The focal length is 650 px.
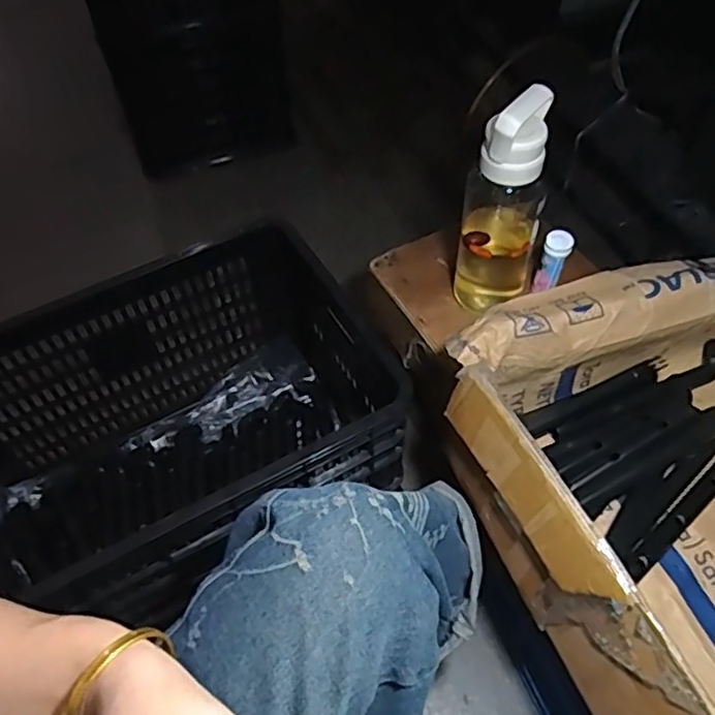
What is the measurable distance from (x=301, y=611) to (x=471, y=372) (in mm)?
305

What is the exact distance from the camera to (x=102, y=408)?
3.192ft

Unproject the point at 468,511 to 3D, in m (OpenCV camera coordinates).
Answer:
(0.113, 0.157, 0.659)

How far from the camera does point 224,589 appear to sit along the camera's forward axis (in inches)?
17.59

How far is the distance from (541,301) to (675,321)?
0.473 feet

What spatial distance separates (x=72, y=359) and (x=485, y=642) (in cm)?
66.1

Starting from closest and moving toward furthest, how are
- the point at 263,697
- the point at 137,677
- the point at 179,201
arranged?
the point at 137,677 < the point at 263,697 < the point at 179,201

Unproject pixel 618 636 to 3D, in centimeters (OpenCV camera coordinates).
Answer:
(21.5, 23.1, 53.6)

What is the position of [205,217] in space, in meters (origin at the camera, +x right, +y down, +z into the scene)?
(-0.356, -0.327, 1.518)

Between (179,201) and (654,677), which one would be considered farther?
(179,201)

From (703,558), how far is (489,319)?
12.85 inches

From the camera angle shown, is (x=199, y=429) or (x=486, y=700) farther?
(x=199, y=429)

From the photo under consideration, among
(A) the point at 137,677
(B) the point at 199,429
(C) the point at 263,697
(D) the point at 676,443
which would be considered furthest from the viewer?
(B) the point at 199,429

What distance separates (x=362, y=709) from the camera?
45.8cm

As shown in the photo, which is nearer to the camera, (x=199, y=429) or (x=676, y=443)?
(x=676, y=443)

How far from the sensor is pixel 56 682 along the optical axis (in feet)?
1.08

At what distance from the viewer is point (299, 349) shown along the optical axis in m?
1.03

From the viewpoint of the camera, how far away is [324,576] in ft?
1.40

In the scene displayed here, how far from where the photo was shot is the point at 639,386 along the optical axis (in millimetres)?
752

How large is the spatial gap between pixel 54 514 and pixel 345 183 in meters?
0.88

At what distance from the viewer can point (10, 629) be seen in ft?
1.09

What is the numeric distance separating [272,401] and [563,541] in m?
0.58

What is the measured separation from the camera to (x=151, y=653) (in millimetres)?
327
